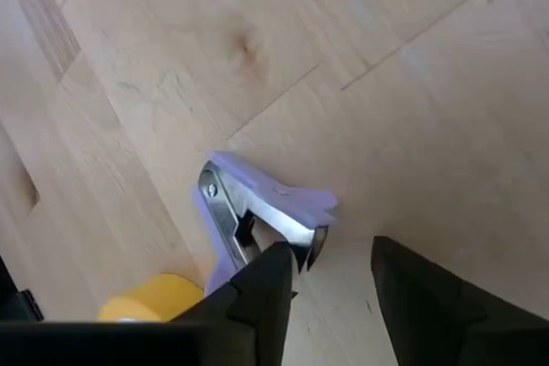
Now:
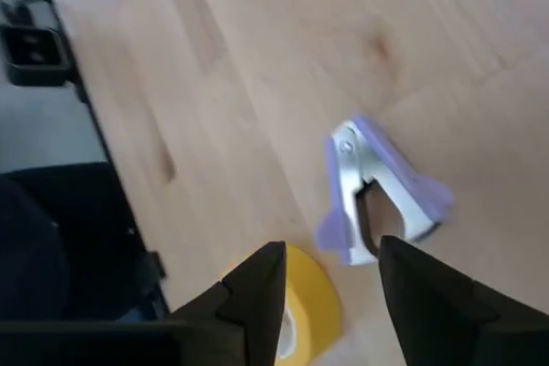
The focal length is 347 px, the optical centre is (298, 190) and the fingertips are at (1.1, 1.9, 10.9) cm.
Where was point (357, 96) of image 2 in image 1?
[225, 101]
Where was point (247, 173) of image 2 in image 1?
[117, 193]
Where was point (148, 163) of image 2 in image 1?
[5, 187]
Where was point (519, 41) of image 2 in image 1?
[381, 41]
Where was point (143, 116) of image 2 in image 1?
out of view
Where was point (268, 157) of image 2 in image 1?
[137, 172]
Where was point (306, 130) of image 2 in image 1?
[175, 141]
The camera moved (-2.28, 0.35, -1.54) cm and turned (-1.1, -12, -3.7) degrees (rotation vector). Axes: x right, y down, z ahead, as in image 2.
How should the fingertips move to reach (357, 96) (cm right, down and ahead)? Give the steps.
Match in image 1: (225, 101)
Lens distortion: small
Without the rotation = (225, 101) rotated by (1.1, 12, 3.7) degrees = (304, 94)
Disparity in x = 304 - 357 = -53 px
Pixels from centre = 304 - 298 = 6 px
Depth = (focal length * move right - pixels from centre * move ahead) / disparity = (347 * (-2.28) - 6 * (-1.54)) / (-53) = (-791.16 - (-9.24)) / (-53) = -781.92 / (-53) = 14.8 cm
Right of the camera = (x - centre x) * depth / focal length = (357 - 298) * 14.8 / 347 = 2.5 cm
Down from the camera = (y - centre y) * depth / focal length = (96 - 190) * 14.8 / 347 = -4.0 cm
From the fingertips = (right, down, depth) - fingertips = (2.5, -4.0, 14.8) - (1.1, 1.9, 10.9) = (1.4, -5.9, 3.9) cm
Would the fingertips close on that exact spot? no
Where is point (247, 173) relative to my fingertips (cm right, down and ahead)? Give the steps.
Match in image 1: (117, 193)
Lens distortion: small
Without the rotation = (117, 193) rotated by (1.1, 12, 3.7) degrees = (202, 178)
Disparity in x = 202 - 247 = -45 px
Pixels from centre = 202 - 298 = -96 px
Depth = (focal length * move right - pixels from centre * move ahead) / disparity = (347 * (-2.28) - (-96) * (-1.54)) / (-45) = (-791.16 - 147.84) / (-45) = -939 / (-45) = 20.9 cm
Right of the camera = (x - centre x) * depth / focal length = (247 - 298) * 20.9 / 347 = -3.1 cm
Down from the camera = (y - centre y) * depth / focal length = (173 - 190) * 20.9 / 347 = -1.0 cm
From the fingertips = (right, down, depth) - fingertips = (-3.1, -1.0, 20.9) - (1.1, 1.9, 10.9) = (-4.2, -2.9, 10.0) cm
Would the fingertips close on that exact spot? no
